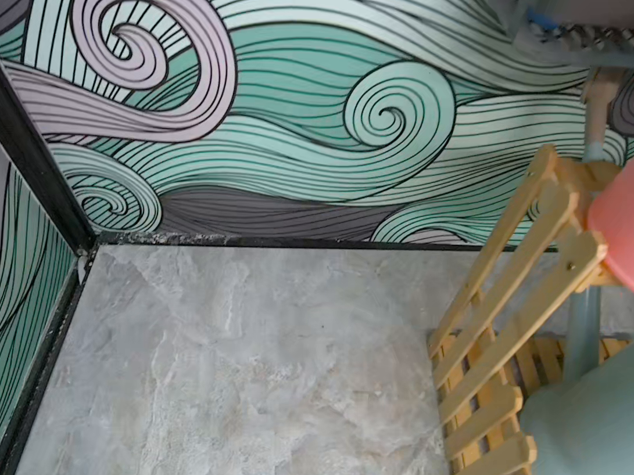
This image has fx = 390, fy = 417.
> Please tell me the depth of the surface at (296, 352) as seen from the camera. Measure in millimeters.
483mm.
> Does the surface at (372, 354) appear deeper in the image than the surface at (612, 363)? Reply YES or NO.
YES.
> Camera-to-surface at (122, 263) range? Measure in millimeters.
558mm.
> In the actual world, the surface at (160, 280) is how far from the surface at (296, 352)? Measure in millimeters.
214mm.
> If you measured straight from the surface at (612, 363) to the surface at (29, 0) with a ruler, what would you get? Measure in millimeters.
631mm.
